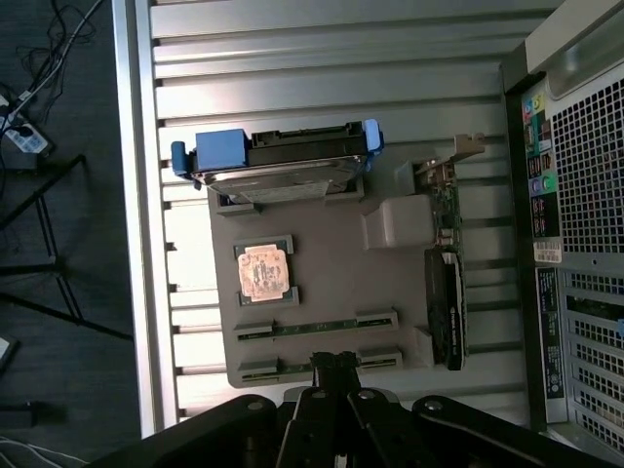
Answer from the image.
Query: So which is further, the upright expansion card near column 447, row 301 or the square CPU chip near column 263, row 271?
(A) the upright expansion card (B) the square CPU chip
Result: (B) the square CPU chip
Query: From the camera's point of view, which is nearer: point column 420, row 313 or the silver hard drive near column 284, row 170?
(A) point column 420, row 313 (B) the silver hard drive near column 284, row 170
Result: (B) the silver hard drive near column 284, row 170
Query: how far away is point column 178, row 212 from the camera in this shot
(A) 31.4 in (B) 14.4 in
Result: (B) 14.4 in
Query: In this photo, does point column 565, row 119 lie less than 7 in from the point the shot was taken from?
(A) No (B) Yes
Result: (A) No
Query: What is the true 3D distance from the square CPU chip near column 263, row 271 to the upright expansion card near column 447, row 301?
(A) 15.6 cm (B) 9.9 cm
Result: (A) 15.6 cm
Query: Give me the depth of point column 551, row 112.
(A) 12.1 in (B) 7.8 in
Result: (A) 12.1 in
